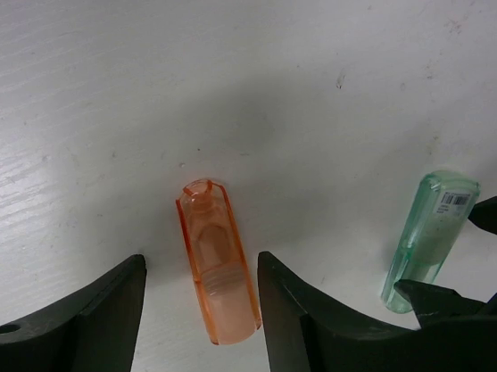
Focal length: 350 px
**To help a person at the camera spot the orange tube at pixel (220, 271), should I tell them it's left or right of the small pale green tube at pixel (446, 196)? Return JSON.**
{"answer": "left"}

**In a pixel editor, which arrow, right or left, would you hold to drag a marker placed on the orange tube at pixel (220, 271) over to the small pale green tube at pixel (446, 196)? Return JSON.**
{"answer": "right"}

